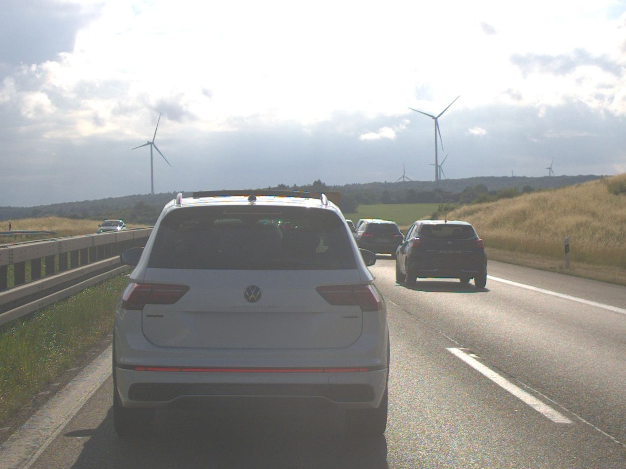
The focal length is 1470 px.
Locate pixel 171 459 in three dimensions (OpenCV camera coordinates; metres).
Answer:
(-0.87, 1.38, 9.05)

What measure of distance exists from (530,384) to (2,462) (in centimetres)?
593

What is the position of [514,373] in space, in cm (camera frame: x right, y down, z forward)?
(196, 135, 1441)

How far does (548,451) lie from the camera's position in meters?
9.59

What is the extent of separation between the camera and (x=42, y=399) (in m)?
12.0

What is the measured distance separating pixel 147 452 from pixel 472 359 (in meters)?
6.91

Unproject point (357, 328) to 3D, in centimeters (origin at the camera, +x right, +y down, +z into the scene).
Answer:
(27, 57, 895)

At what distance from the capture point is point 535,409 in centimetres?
1169

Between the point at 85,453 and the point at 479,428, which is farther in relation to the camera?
the point at 479,428

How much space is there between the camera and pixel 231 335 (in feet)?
29.1

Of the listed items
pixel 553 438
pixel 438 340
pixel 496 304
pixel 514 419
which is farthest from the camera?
pixel 496 304

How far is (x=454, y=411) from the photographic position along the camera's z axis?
37.5 feet

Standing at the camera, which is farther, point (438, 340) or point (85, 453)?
point (438, 340)

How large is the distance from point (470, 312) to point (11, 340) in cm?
1126

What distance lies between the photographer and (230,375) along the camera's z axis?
9174mm

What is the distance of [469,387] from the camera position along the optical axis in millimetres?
13077

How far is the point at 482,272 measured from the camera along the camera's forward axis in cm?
3122

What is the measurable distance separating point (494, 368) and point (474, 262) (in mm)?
16632

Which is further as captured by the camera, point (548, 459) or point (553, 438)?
point (553, 438)

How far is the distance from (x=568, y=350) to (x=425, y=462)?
8.20 m

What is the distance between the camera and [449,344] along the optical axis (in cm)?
1755

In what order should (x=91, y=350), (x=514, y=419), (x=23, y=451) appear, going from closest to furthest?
(x=23, y=451) → (x=514, y=419) → (x=91, y=350)

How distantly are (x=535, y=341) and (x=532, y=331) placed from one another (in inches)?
64.5
